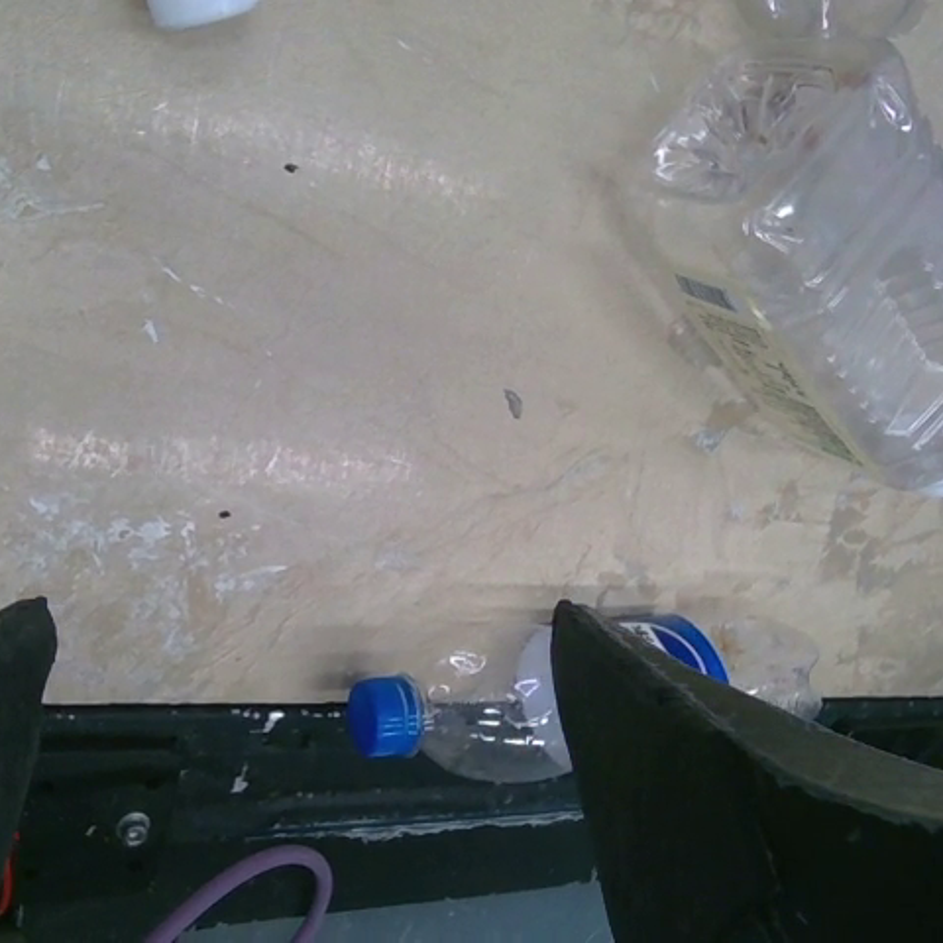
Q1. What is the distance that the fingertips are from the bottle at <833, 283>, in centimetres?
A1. approximately 23.1 cm

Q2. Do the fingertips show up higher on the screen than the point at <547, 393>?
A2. no

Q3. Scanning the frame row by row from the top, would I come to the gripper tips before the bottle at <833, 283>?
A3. no

